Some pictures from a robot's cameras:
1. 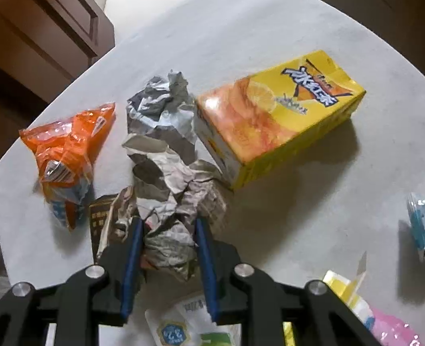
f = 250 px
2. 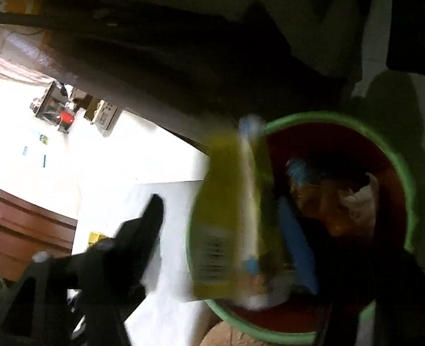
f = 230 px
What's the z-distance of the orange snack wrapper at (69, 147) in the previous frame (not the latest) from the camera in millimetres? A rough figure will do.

Somewhere near 194 mm.

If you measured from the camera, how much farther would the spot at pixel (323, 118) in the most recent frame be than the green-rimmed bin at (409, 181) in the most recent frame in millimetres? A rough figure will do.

77 mm more distance.

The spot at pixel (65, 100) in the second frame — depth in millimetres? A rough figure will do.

3669 mm from the camera.

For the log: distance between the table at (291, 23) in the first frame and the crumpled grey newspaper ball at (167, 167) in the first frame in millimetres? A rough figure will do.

Best guess: 235 mm.

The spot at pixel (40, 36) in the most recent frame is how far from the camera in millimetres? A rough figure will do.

Estimated at 173 mm.

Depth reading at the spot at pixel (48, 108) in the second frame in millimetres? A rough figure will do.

3487 mm from the camera.

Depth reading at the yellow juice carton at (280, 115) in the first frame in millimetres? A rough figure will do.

Roughly 149 mm from the viewpoint.

